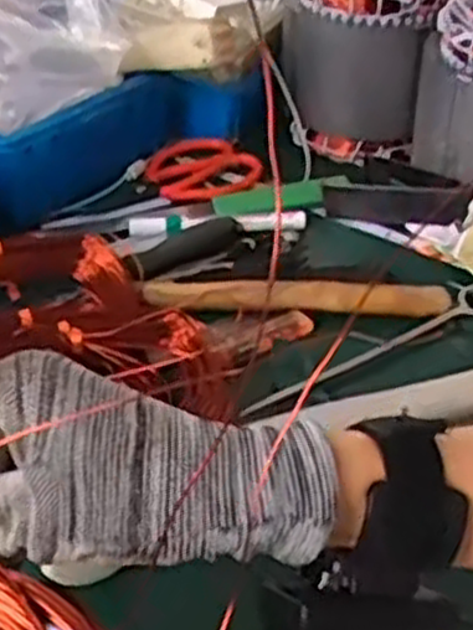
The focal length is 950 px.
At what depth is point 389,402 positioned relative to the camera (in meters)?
0.566

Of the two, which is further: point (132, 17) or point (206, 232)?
point (132, 17)

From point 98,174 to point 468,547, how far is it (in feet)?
1.860

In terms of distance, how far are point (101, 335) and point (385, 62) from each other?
0.361 meters

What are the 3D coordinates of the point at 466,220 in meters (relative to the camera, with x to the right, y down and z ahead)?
(0.175, -0.072, 0.718)

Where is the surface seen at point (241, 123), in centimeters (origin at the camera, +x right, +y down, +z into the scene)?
(0.5, -17.5, 86.5)

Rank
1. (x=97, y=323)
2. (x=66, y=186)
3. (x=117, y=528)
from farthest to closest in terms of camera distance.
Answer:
1. (x=66, y=186)
2. (x=97, y=323)
3. (x=117, y=528)

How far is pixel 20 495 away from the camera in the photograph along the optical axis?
0.944 ft

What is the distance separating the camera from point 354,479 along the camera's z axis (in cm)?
31.1

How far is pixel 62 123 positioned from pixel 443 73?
297mm

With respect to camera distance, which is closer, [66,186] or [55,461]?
[55,461]

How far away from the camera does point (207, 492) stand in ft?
0.966

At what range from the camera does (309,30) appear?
80.0cm

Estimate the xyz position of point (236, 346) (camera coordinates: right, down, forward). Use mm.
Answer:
(0, 21, 631)

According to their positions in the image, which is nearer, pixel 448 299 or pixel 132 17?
pixel 448 299

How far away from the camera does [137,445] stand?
29.3 centimetres

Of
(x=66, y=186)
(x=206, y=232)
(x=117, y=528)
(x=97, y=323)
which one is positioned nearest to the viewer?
(x=117, y=528)

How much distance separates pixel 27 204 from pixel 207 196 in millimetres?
147

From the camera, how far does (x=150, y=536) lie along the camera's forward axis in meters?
0.292

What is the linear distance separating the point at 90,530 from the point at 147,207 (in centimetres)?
53.3

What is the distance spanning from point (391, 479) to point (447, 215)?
45.1cm

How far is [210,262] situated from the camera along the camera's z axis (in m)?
0.719

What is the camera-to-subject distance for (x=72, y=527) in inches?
11.39
